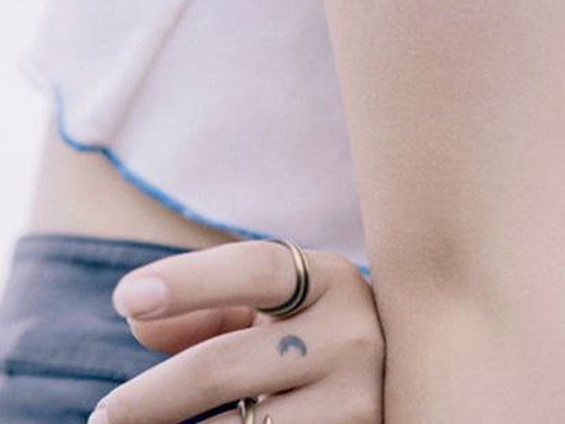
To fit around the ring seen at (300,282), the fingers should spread 0.020m.
